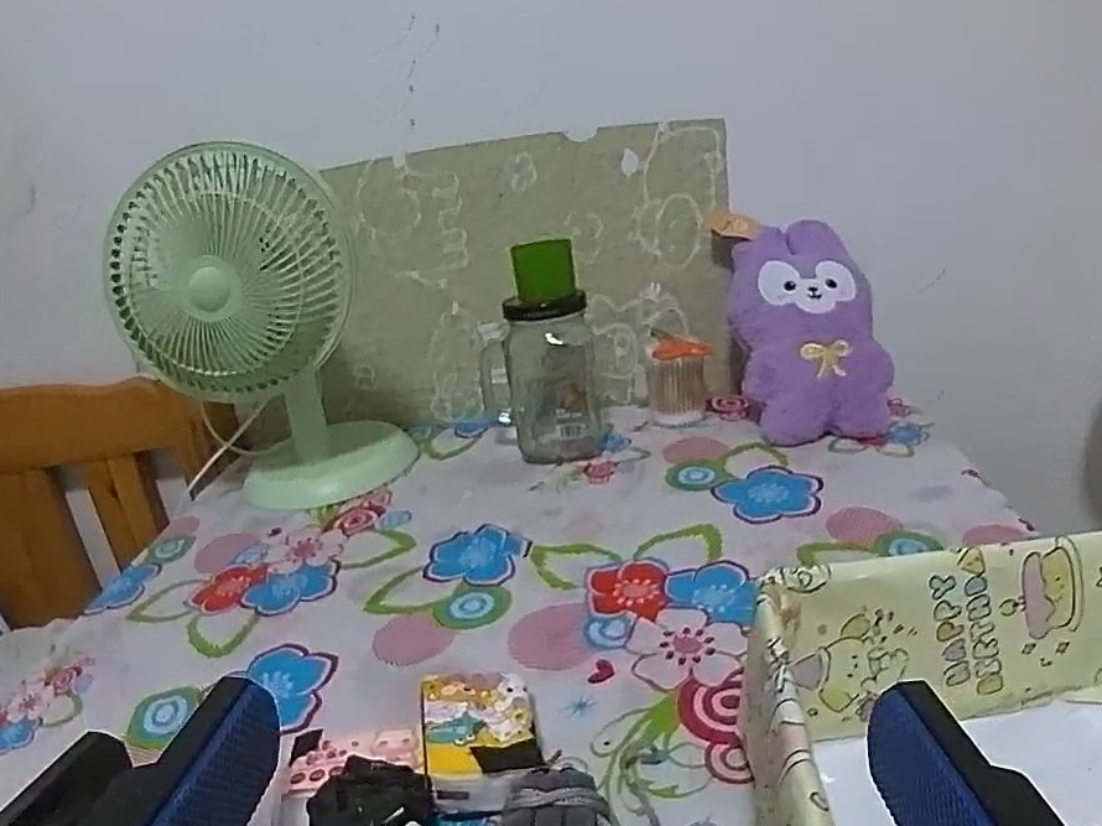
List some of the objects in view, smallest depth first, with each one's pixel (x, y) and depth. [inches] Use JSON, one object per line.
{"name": "yellow small box", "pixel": [476, 727], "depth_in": 12.9}
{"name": "green electric fan", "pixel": [228, 264], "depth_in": 20.3}
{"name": "purple plush toy", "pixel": [798, 302], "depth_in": 25.1}
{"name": "glass jar", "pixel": [560, 416], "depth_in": 25.4}

